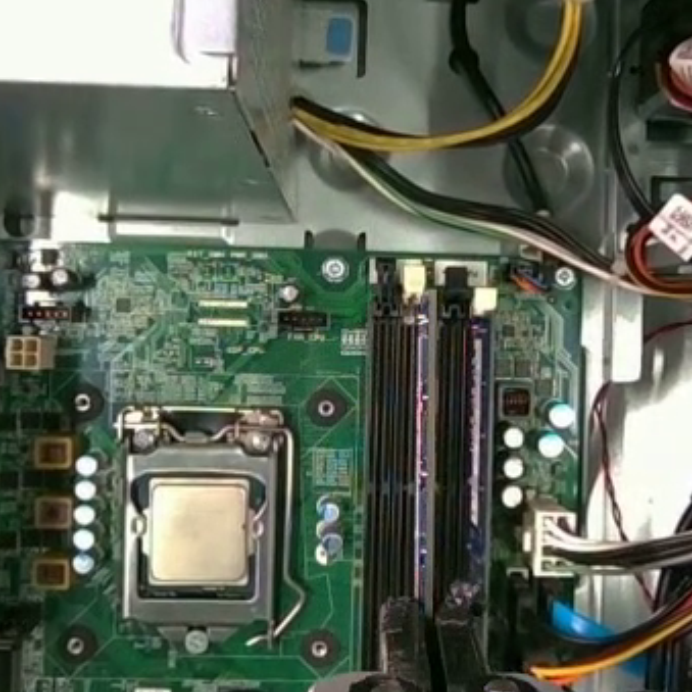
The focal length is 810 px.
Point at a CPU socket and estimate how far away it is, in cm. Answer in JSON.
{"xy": [207, 474], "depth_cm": 24.7}
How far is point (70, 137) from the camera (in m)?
0.145
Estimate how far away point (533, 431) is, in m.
0.252
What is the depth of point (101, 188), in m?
0.203
